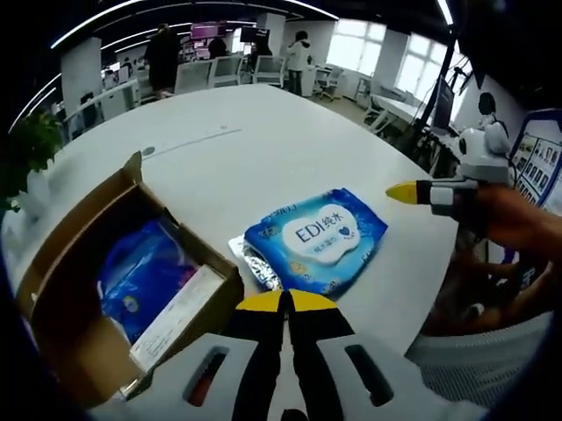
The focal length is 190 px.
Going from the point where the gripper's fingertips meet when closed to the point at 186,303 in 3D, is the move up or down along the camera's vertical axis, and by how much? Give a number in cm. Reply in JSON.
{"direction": "down", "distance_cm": 2.3}

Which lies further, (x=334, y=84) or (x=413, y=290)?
(x=334, y=84)

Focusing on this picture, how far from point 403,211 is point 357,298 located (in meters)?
0.219

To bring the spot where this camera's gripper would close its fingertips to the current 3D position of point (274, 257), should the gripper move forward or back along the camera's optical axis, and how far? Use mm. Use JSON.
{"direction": "forward", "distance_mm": 61}

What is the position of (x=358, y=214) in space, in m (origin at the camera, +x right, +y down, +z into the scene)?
(0.102, 0.008, 0.253)

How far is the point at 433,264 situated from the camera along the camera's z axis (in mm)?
246

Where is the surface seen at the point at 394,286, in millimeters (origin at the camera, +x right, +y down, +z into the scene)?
(151, 110, 215)

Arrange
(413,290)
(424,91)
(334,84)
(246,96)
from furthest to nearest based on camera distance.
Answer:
(334,84) > (424,91) > (246,96) > (413,290)

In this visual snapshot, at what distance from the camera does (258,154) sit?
37.4 cm

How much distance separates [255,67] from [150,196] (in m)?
3.006

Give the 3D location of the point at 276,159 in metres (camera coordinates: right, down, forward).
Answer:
(-0.024, -0.102, 0.370)

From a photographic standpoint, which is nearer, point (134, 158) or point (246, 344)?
point (246, 344)

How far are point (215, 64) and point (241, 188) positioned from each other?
6.784 feet

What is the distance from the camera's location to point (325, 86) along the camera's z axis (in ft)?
12.085

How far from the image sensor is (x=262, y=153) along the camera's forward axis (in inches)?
14.86

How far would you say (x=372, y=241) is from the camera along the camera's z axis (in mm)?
227

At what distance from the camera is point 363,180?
0.371 metres

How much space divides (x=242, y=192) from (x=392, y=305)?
28.3 cm

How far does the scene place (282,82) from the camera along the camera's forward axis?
8.346 feet

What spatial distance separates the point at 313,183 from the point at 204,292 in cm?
26.2

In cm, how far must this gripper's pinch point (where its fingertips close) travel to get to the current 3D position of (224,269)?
4.7

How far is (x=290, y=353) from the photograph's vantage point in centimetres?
15.0

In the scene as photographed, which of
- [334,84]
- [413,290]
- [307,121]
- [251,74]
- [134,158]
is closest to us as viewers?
[134,158]

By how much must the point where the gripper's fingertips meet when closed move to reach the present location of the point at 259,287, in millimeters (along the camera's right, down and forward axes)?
(-30, 39, 74)

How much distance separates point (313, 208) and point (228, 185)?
0.150m

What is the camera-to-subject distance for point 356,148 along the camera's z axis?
470mm

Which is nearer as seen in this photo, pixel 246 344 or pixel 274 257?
pixel 246 344
